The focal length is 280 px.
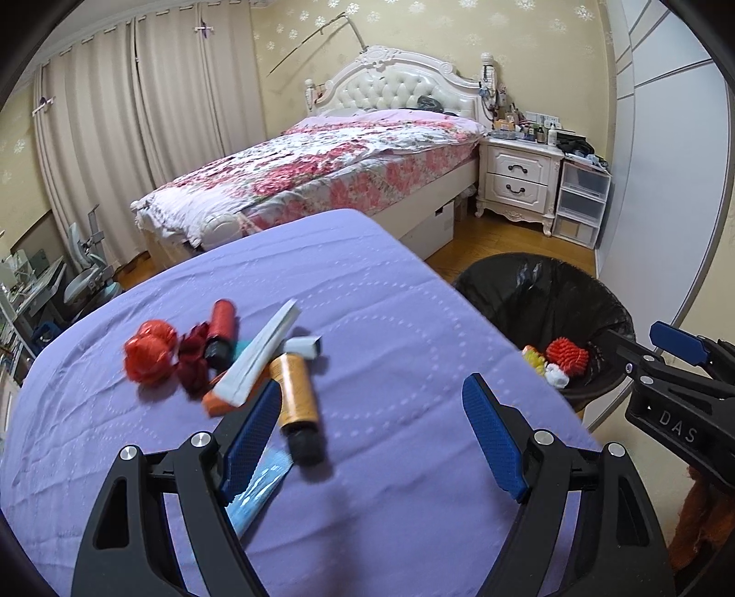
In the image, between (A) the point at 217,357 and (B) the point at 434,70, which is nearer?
(A) the point at 217,357

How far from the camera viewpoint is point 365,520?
0.115 metres

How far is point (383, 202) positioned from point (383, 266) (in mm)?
762

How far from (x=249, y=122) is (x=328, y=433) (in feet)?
11.212

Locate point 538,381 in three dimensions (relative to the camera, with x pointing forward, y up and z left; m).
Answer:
(0.161, -0.049, -0.112)

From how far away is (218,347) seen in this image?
0.197 meters

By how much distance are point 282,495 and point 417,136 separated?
1.314 metres

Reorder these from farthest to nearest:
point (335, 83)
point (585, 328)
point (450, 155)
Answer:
point (335, 83)
point (450, 155)
point (585, 328)

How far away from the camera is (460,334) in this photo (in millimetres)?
201

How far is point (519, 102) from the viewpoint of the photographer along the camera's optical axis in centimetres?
140.6

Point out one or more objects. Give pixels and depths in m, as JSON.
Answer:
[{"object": "purple tablecloth", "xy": [391, 322], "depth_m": 0.220}]

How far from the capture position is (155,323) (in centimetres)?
21.6

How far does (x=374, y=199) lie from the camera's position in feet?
3.007

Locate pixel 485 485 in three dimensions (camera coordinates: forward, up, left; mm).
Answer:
(120, -94, -61)

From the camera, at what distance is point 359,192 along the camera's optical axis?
2.770ft

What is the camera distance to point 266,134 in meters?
2.702

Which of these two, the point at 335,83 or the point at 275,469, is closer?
the point at 275,469

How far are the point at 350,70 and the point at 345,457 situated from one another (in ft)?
9.410
